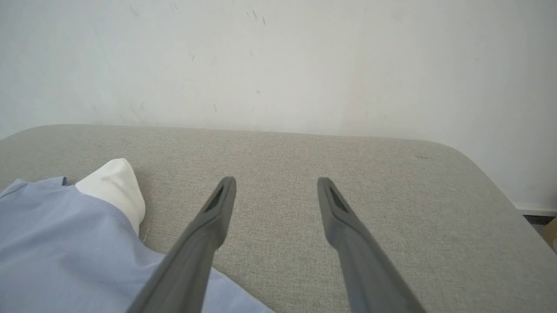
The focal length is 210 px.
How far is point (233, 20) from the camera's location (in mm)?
456

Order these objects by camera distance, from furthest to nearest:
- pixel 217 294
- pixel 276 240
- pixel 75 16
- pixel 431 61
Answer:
pixel 75 16
pixel 431 61
pixel 276 240
pixel 217 294

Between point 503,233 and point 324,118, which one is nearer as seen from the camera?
point 503,233

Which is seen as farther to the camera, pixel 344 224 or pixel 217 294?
pixel 217 294

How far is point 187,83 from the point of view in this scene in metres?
0.561

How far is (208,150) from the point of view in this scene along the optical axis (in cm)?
39.1

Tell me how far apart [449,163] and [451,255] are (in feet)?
0.698

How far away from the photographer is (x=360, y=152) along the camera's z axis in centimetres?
39.3

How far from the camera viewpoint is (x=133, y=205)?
253 millimetres

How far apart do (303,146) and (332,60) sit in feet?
0.715

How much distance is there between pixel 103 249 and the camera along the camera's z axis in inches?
8.15

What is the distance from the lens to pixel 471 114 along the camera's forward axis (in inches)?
19.78

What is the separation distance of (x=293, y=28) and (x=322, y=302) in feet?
1.562

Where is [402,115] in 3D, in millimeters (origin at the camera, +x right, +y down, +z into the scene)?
(313, -100, 530)

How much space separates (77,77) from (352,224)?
0.840 meters

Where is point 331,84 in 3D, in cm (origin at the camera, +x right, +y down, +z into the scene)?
(12.9, -17.1, 50.8)

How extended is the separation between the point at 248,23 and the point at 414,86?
0.396 m

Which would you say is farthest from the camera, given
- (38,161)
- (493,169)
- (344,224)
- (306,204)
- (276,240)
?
(493,169)

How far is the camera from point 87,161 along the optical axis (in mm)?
366

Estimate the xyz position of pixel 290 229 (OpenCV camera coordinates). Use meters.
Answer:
(0.016, 0.086, 0.250)

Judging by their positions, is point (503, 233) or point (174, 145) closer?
point (503, 233)

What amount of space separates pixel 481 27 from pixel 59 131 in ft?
3.096

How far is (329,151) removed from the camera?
39.5cm
